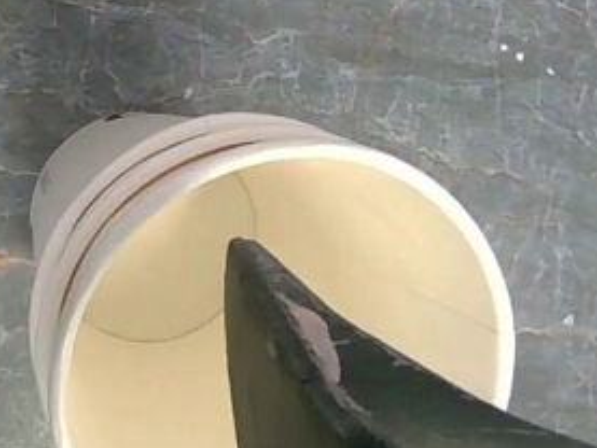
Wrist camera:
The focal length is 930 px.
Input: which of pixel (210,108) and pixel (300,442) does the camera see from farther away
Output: Pixel (210,108)
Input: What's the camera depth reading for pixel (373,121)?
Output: 0.330 m
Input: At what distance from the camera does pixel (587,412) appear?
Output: 0.395 m
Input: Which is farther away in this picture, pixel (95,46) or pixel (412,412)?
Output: Pixel (95,46)
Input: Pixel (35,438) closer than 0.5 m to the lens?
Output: Yes
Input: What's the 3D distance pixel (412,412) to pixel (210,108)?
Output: 0.229 m
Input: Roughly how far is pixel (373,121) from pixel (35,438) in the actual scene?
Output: 0.158 m
